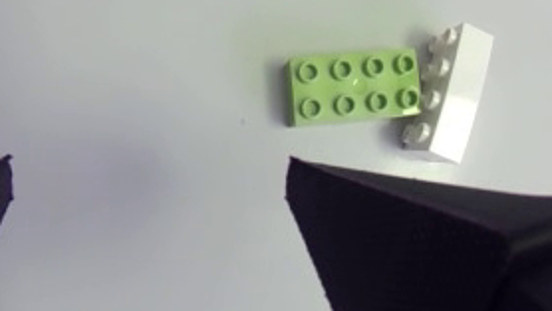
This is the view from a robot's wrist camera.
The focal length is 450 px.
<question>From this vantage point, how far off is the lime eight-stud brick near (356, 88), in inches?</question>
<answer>roughly 8.0 in</answer>
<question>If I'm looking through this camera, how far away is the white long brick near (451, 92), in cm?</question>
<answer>roughly 19.6 cm</answer>
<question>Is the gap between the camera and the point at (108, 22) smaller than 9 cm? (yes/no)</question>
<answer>no</answer>
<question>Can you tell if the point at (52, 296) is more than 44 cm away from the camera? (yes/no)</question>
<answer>no</answer>
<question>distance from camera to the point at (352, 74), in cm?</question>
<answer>roughly 20.1 cm</answer>
